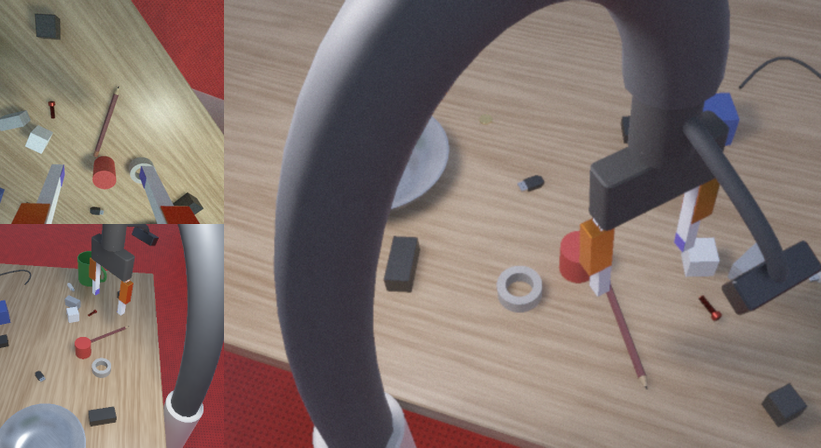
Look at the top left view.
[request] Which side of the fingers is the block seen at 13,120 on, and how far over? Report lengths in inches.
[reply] Approximately 5.9 in to the left.
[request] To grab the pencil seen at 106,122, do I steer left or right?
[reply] Right for the pencil seen at 106,122.
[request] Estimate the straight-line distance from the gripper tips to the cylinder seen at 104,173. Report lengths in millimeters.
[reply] 115 mm, roughly.
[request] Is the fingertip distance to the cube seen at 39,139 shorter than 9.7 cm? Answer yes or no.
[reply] no
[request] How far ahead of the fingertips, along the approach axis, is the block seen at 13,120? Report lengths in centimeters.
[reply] 10.7 cm.
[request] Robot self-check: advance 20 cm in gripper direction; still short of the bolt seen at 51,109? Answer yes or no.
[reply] no
